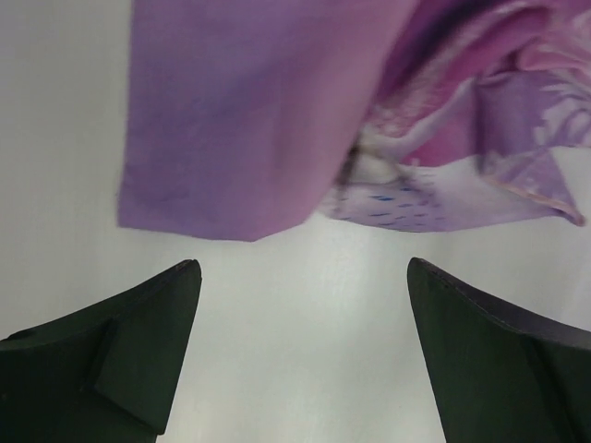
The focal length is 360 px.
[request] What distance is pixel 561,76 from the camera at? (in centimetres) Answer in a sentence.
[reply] The camera is separated from pixel 561,76 by 28.4cm.
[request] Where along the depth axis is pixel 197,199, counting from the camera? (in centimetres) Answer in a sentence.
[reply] Relative to the camera, pixel 197,199 sits at a depth of 25.7cm.
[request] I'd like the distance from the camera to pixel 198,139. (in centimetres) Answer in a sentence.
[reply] Pixel 198,139 sits 24.7cm from the camera.
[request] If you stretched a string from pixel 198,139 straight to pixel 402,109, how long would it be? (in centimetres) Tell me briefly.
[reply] Straight-line distance, pixel 198,139 to pixel 402,109: 14.9cm.
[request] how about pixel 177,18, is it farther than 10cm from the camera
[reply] Yep.
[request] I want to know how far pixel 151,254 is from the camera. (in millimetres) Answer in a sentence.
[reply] The z-distance from the camera to pixel 151,254 is 262mm.
